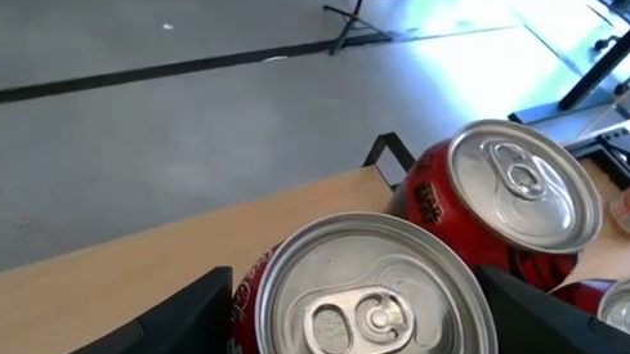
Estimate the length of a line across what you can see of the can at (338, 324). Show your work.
Physical size ≈ 5.3 cm
Edges: (232, 324), (493, 326)
Apparent size = √((493 - 232)² + (326 - 324)²) = 261 px
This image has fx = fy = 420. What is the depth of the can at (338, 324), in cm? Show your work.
Depth = focal length × physical size / apparent size = 420 × 5.3 / 261 = 8.5 cm
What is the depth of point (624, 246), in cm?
50.5
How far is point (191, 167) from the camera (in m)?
1.463
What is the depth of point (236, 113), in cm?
164.6
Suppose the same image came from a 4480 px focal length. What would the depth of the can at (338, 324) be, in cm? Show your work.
Depth = focal length × physical size / apparent size = 4480 × 5.3 / 261 = 91.0 cm
